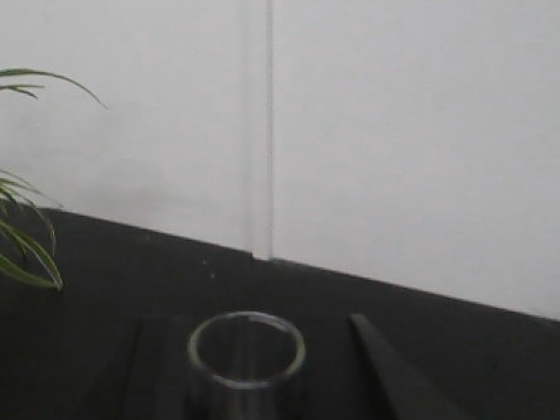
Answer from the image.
What distance is the surface at (x=326, y=20) from the camera at? [metres] Leave out the unit.
0.749

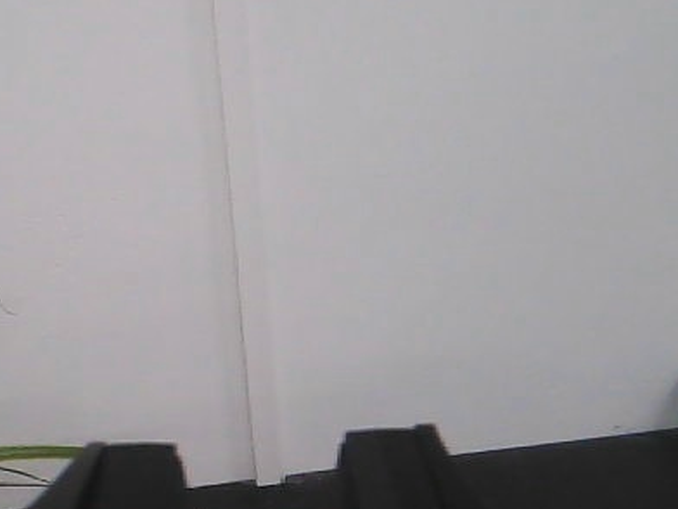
What distance is the surface at (x=497, y=186) from the camera at? [metres] Leave out the unit.
0.799

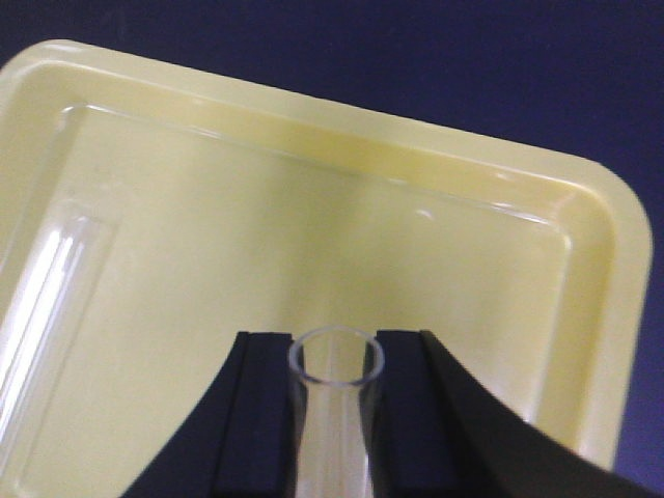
What distance is the surface at (x=639, y=329) from the camera at? [metres] Leave out the unit.
0.237

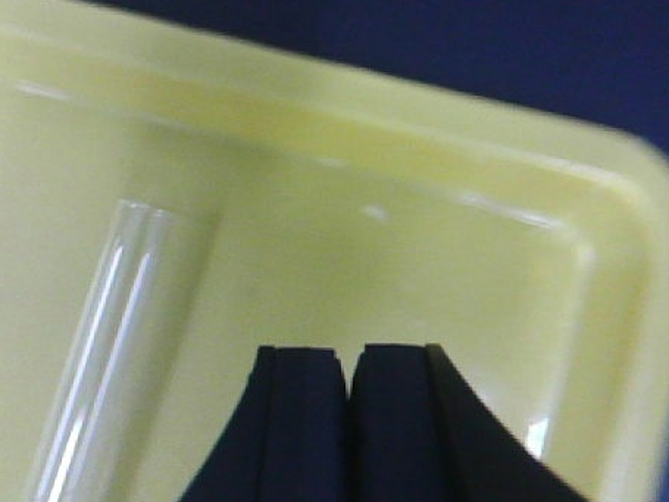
What distance is the surface at (x=153, y=111) from the camera at? [metres] Leave out the unit.
0.238

